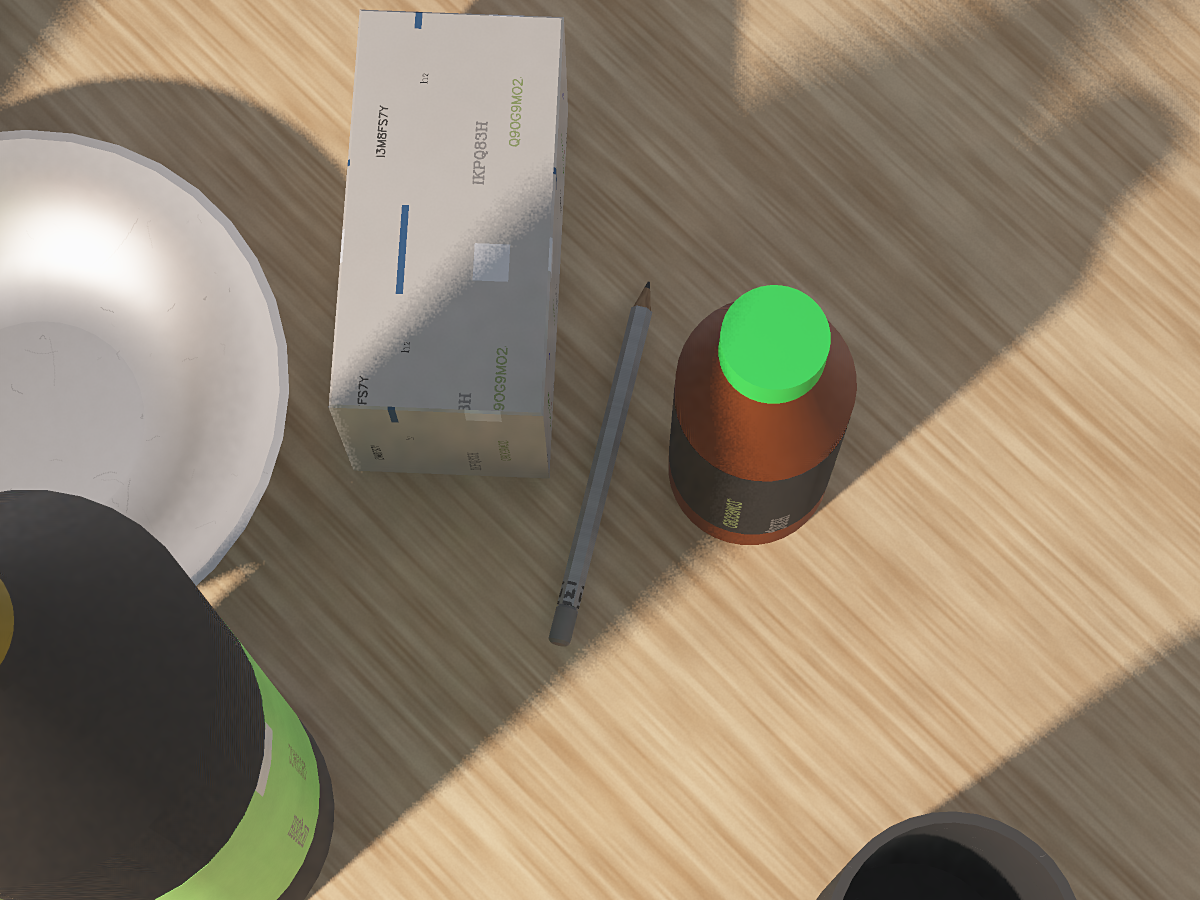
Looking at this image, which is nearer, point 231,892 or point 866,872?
point 231,892

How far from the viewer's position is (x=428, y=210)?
0.722m

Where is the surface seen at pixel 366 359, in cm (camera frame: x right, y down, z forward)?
(-7.0, -2.7, 70.9)

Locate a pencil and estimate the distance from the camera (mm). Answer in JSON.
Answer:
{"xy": [601, 471], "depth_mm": 767}

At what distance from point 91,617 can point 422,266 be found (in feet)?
0.823

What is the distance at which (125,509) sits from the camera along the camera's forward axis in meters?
0.767

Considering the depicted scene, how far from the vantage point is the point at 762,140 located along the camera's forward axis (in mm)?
806

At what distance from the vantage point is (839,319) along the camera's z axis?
0.788m

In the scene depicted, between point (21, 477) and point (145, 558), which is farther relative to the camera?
point (21, 477)

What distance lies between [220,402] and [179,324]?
0.032 metres

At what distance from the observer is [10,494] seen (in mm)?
528

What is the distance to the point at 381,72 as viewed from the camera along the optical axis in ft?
2.408

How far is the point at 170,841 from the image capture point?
53.8 cm

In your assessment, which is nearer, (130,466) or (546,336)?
(546,336)

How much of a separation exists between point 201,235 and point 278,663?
0.459 ft

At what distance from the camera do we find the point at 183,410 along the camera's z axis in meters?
0.775

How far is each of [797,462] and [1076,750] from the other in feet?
0.488

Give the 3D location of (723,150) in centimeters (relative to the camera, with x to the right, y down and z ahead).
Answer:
(4.2, -10.1, 80.5)
